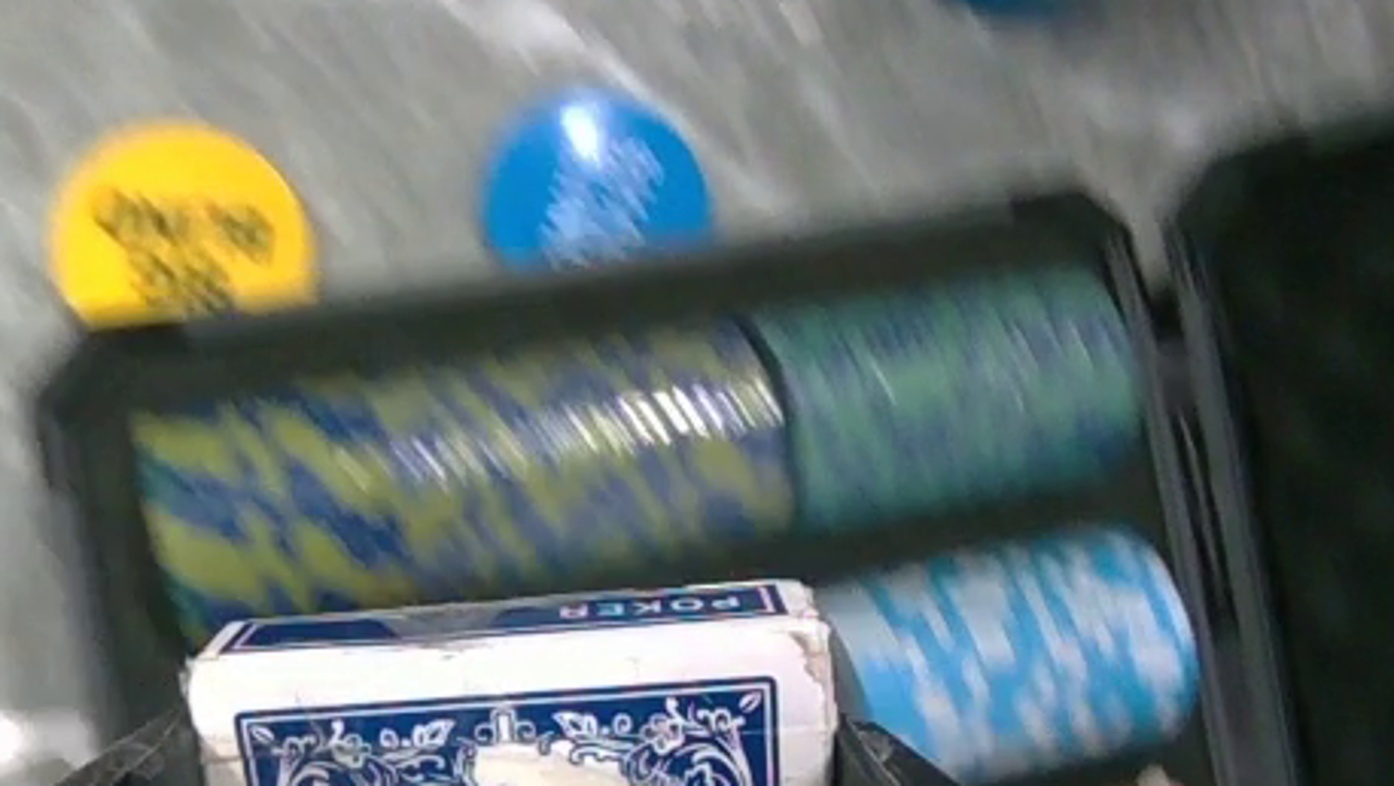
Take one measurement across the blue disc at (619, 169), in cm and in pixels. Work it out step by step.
Real size: about 4.9 cm
Endpoints: (478, 189), (699, 158)
Apparent size = sqrt((699 - 478)^2 + (189 - 158)^2) = 223 px
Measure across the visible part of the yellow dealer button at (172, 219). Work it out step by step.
Real size: about 5.1 cm
Endpoints: (45, 234), (305, 205)
Apparent size = sqrt((305 - 45)^2 + (234 - 205)^2) = 262 px
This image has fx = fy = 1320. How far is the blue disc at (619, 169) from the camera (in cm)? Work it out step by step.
Depth = focal length * real size / apparent size = 1320 * 4.9 / 223 = 29.0 cm
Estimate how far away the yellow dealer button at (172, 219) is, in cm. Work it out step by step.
Depth = focal length * real size / apparent size = 1320 * 5.1 / 262 = 25.7 cm
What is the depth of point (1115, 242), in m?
0.260
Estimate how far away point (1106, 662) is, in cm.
23.9
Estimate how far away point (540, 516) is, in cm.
21.8
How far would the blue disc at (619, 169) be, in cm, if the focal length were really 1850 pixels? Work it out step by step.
Depth = focal length * real size / apparent size = 1850 * 4.9 / 223 = 40.7 cm
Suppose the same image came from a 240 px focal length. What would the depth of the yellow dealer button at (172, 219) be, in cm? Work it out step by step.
Depth = focal length * real size / apparent size = 240 * 5.1 / 262 = 4.7 cm
